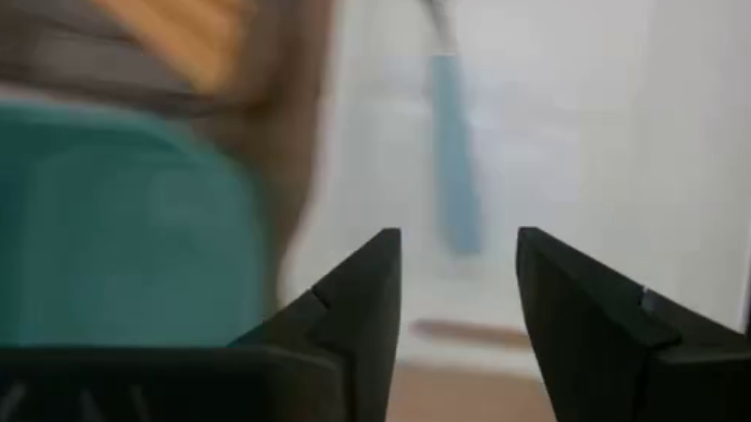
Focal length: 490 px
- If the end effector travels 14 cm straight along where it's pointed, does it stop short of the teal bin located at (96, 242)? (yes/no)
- no
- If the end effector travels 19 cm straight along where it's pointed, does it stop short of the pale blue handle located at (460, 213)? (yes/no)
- no
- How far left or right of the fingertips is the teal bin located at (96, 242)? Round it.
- left by 16 cm
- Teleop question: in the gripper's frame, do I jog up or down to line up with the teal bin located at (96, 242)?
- down
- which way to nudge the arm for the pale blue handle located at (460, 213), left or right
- right
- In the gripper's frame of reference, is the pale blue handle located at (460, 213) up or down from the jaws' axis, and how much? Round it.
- down by 4 cm
